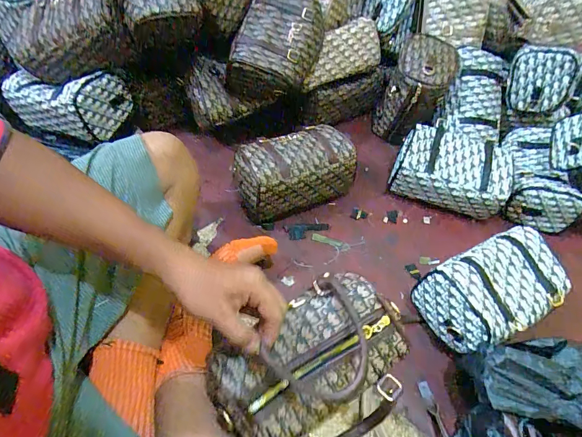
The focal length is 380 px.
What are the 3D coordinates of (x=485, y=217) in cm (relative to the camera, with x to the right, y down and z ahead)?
(42.5, -0.2, 82.3)

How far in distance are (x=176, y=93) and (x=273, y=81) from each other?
212 millimetres

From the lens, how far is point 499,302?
57.5 cm

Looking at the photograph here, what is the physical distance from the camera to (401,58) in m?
0.955

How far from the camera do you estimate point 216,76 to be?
0.801 metres

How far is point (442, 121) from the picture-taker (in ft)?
2.800

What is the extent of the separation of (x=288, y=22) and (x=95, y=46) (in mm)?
400

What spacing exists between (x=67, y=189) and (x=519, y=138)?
93.9 cm

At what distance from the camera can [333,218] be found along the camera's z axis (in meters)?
0.809

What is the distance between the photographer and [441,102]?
2.858 feet

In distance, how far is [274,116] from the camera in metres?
0.868

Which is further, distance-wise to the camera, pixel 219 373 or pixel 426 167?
pixel 426 167

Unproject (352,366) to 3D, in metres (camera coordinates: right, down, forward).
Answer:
(0.069, 0.166, 0.422)

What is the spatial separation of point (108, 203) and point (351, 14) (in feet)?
3.325

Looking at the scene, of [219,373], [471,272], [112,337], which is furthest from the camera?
[471,272]

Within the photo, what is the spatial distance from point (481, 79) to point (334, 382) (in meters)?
0.784

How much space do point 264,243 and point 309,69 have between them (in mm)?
450

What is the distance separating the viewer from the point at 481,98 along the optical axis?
875 millimetres

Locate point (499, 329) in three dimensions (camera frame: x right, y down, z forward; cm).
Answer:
(30.7, 16.4, 55.4)

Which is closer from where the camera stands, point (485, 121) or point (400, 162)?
point (400, 162)

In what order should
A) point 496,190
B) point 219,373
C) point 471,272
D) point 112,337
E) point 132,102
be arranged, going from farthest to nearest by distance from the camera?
point 132,102 > point 496,190 > point 471,272 > point 112,337 > point 219,373

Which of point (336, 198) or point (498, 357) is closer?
point (498, 357)

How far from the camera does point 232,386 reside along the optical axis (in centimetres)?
39.0
